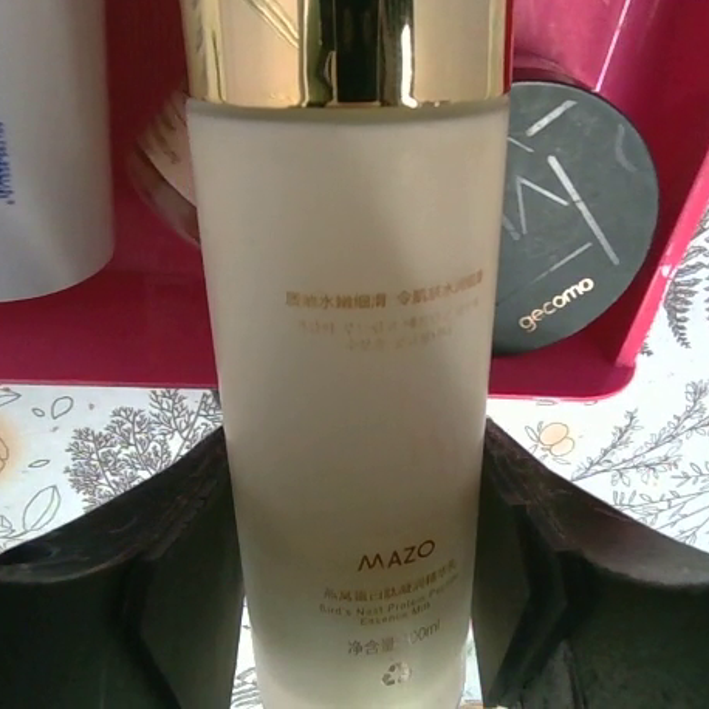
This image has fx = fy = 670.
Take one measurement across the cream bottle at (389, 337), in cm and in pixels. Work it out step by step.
Actual size: about 4.0 cm
Edges: (214, 337), (489, 337)
Size in pixels = 489 - 214 = 275 px
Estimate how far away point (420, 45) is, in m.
0.077
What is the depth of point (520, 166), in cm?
13.1
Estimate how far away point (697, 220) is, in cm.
14.2
